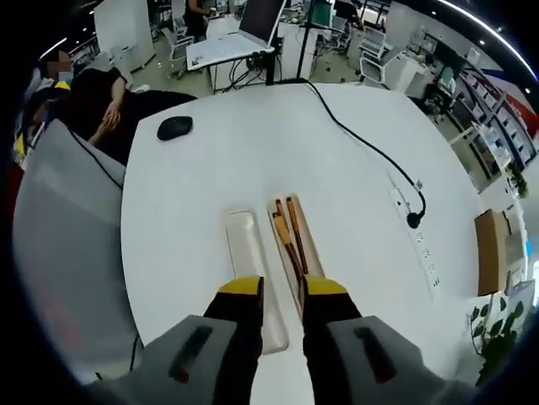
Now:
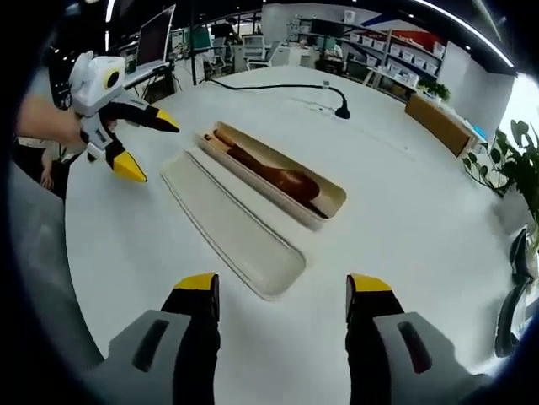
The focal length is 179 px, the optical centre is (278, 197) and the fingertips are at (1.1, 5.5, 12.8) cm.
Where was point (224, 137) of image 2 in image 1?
[293, 214]
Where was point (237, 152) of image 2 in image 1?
[292, 252]
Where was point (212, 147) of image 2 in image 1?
[276, 227]
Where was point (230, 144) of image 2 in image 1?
[293, 230]
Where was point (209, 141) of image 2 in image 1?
[276, 218]
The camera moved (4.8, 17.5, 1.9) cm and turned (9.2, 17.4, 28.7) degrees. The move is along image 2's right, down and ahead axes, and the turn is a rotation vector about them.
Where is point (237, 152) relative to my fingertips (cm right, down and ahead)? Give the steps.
Same point in image 1: (292, 252)
Lens distortion: small
With the camera's turn undone = (292, 252) rotated by (-9.2, -17.4, -28.7) degrees = (272, 283)
Disparity in y = 283 - 152 = 131 px
Pixels from centre = 283 - 197 = 86 px
Depth = (focal length * move down - pixels from centre * move ahead) / disparity = (179 * 17.5 - 86 * 1.9) / 131 = (3132.5 - 163.4) / 131 = 2969.1 / 131 = 22.7 cm
Right of the camera: about -5.4 cm
Down from the camera: about -5.9 cm
From the fingertips = (right, down, depth) - fingertips = (-5.4, -5.9, 22.7) - (1.1, 5.5, 12.8) = (-6.5, -11.4, 9.9) cm
If I closed now, would that point be between the fingertips? no
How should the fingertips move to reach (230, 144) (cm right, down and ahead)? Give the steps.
Same point in image 1: (293, 230)
Lens distortion: small
With the camera's turn undone = (293, 230) rotated by (-9.2, -17.4, -28.7) degrees = (262, 262)
Disparity in y = 262 - 144 = 118 px
Pixels from centre = 262 - 197 = 65 px
Depth = (focal length * move down - pixels from centre * move ahead) / disparity = (179 * 17.5 - 65 * 1.9) / 118 = (3132.5 - 123.5) / 118 = 3009 / 118 = 25.5 cm
Right of the camera: about -7.3 cm
Down from the camera: about -7.9 cm
From the fingertips = (right, down, depth) - fingertips = (-7.3, -7.9, 25.5) - (1.1, 5.5, 12.8) = (-8.4, -13.4, 12.7) cm
If I closed now, would that point be between the fingertips? no
